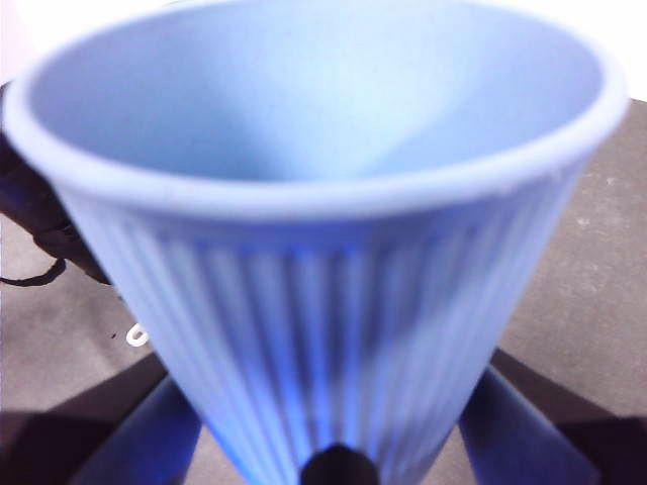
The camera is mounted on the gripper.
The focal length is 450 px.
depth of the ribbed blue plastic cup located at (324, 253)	0.05 meters
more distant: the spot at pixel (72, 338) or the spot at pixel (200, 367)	the spot at pixel (72, 338)
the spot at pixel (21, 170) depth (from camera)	0.26 meters
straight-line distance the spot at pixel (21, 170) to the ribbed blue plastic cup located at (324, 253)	0.28 meters
